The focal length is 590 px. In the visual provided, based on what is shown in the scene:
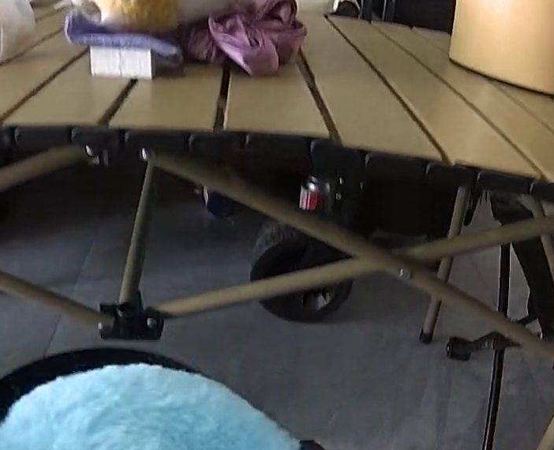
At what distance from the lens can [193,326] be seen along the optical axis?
0.95m

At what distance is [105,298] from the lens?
0.99m

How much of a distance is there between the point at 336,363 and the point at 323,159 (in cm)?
66.5

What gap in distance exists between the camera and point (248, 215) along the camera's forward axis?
1322mm

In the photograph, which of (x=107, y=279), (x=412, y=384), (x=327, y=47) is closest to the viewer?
(x=327, y=47)

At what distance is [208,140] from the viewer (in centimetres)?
29.1

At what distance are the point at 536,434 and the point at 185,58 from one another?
2.481 ft

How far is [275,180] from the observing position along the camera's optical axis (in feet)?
4.71

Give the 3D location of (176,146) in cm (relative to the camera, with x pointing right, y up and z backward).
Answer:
(-4.9, 4.0, -29.1)

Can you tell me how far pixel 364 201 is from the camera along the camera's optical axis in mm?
957

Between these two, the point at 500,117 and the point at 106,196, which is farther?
the point at 106,196

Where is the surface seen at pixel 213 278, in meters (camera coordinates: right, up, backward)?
(-0.118, -0.099, -1.083)

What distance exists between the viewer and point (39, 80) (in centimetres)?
37.8

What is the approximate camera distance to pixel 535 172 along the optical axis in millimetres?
304

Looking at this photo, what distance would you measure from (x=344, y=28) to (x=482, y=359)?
1.960 feet

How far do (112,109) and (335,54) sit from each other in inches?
10.28

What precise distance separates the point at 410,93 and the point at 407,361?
615mm

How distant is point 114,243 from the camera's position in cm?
115.9

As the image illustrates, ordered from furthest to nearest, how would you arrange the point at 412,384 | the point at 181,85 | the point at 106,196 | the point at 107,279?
1. the point at 106,196
2. the point at 107,279
3. the point at 412,384
4. the point at 181,85

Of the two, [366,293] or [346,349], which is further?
[366,293]

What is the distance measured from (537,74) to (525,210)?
38.4 centimetres

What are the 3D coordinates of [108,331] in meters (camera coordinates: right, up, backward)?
(-0.131, -0.082, -0.440)

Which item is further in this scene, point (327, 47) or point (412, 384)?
point (412, 384)
